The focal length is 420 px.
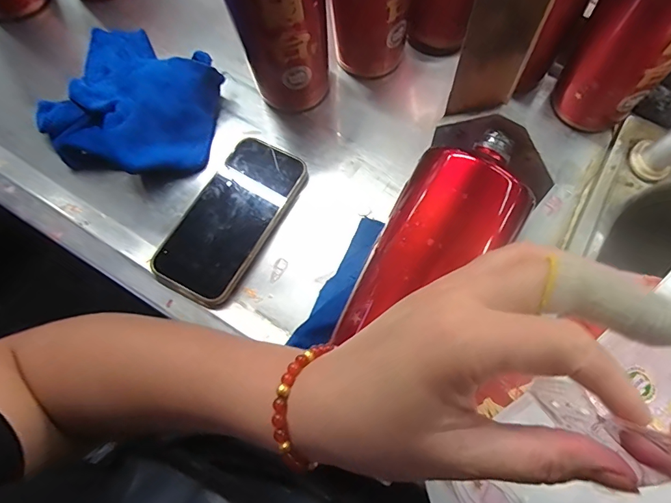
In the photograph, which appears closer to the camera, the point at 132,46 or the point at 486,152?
the point at 486,152

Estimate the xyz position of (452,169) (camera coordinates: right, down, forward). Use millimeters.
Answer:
(79, -55, 279)

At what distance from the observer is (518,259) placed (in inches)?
6.59

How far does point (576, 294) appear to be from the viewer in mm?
152

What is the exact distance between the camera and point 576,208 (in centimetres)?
39.2

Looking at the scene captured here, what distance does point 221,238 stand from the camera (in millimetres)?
391

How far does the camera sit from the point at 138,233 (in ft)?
1.352

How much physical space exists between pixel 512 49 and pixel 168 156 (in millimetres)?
312

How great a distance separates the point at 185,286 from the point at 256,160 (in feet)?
0.446

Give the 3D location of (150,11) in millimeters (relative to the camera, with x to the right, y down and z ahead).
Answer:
(-230, -302, 553)

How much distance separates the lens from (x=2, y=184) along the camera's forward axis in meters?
0.420

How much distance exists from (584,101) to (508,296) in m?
0.326

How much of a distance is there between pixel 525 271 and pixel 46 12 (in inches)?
24.49

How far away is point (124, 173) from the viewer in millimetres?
430

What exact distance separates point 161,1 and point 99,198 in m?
0.293

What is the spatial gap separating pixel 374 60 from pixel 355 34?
0.130 ft

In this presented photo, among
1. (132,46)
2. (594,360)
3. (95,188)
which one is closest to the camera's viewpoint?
(594,360)

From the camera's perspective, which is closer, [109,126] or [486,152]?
[486,152]

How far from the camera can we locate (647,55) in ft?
1.037

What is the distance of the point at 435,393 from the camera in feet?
0.485

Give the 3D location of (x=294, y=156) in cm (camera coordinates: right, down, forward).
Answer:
(-4.0, -9.5, 43.0)

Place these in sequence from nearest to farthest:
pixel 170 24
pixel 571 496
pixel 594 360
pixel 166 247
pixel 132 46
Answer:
pixel 594 360 → pixel 571 496 → pixel 166 247 → pixel 132 46 → pixel 170 24

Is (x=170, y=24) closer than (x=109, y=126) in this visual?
No
